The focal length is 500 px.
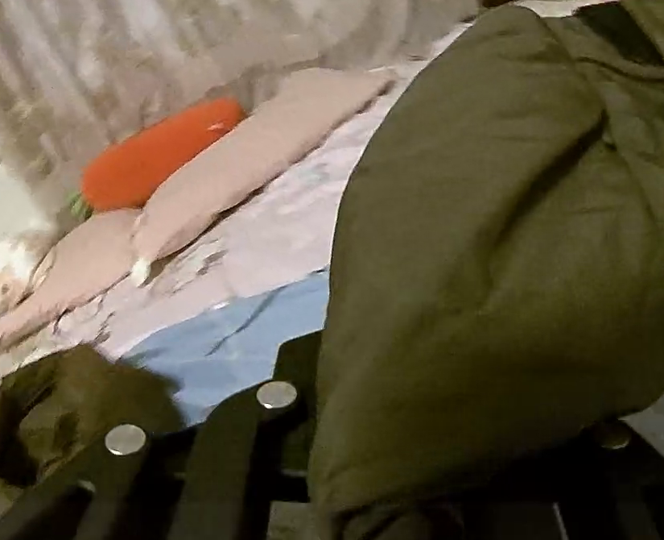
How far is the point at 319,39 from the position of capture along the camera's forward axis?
4.327 feet

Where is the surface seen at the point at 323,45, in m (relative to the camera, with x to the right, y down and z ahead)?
(-0.029, -0.639, 1.325)

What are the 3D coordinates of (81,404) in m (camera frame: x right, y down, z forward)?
(-0.262, 0.152, 0.467)

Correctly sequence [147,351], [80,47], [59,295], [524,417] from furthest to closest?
[80,47], [59,295], [147,351], [524,417]

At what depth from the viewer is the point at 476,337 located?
0.218 ft

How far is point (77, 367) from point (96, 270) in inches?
24.10

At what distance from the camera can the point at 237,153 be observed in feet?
3.603

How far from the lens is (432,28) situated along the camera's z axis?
4.442 ft

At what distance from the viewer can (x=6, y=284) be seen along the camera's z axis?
1.019m

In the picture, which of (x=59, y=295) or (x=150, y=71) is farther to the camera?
(x=150, y=71)

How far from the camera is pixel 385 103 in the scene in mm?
1053

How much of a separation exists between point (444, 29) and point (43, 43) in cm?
120.1

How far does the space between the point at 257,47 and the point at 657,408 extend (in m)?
1.328

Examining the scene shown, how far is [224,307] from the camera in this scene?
2.247 feet

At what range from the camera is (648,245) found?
0.222ft

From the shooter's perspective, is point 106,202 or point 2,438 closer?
point 2,438

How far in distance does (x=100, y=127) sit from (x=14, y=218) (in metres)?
0.423

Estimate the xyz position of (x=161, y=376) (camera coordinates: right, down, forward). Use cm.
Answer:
(-22.2, 14.6, 61.8)

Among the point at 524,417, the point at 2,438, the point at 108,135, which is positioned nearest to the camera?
the point at 524,417

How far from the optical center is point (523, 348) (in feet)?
0.215

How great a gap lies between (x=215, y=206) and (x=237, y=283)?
31.5 cm

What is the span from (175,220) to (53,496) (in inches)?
39.22
